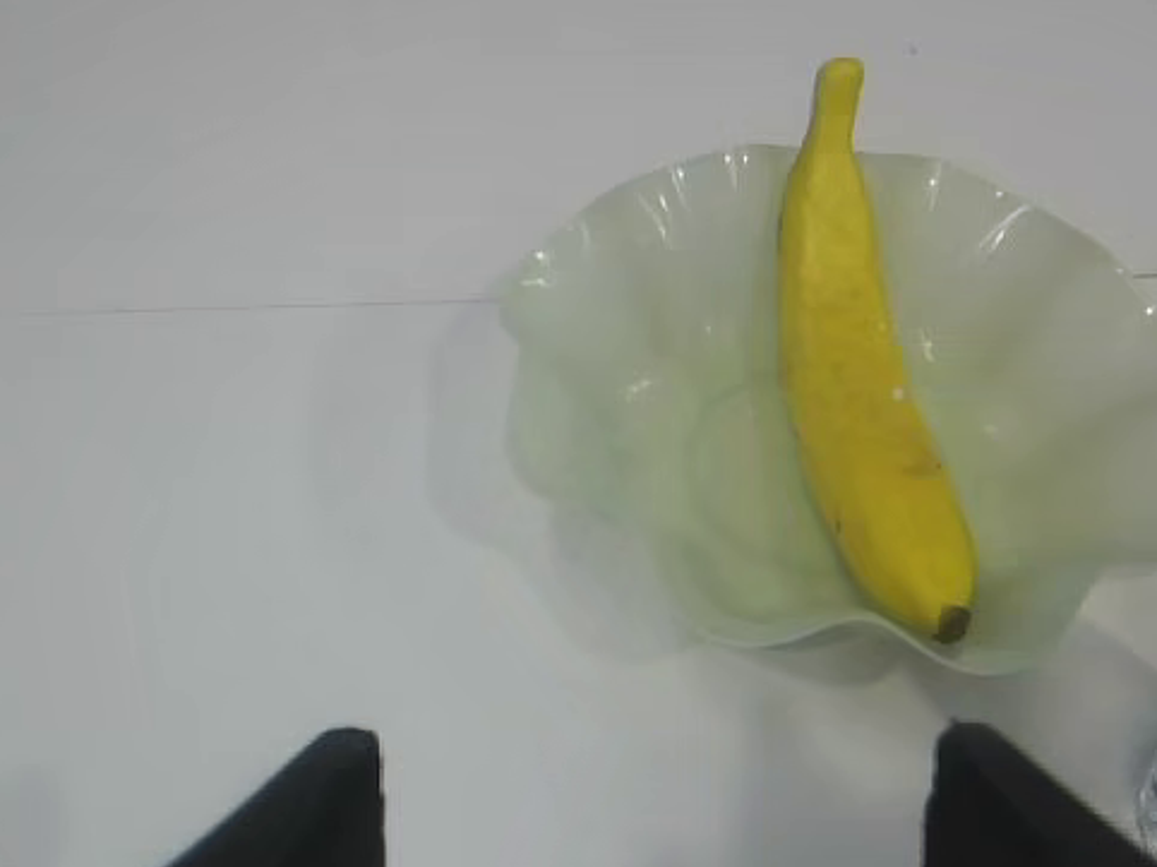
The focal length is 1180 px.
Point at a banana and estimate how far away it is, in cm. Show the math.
Position in the image: (862, 371)
Edge pixels: (782, 378), (902, 350)
Size in pixels = √((902 − 782)² + (378 − 350)²) = 123 px
Actual size ≈ 4.1 cm
Distance from the camera = focal length × actual size / size in pixels = 1180 × 4.1 / 123 = 39.3 cm
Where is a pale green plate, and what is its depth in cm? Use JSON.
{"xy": [634, 421], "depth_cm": 41.3}
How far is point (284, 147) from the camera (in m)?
0.510
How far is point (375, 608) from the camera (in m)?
0.370
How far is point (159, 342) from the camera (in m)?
0.435
